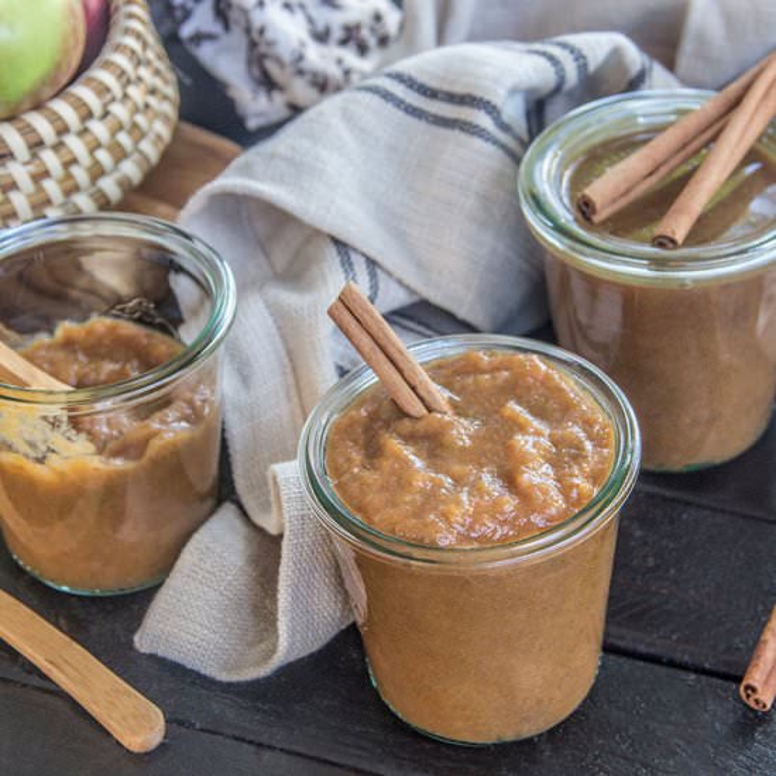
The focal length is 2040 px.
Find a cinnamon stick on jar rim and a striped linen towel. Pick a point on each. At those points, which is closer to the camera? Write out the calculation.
Cinnamon stick on jar rim: pixel (387, 354), depth ≈ 55.3 cm
Striped linen towel: pixel (412, 260), depth ≈ 67.2 cm
Comparison: 55.3 < 67.2
Closer: cinnamon stick on jar rim
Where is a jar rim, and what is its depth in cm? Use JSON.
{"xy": [490, 552], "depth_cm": 50.9}
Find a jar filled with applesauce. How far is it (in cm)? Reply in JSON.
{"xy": [477, 529], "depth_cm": 51.8}
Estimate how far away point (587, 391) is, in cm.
56.3
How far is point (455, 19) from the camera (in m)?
0.752
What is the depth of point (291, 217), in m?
0.682
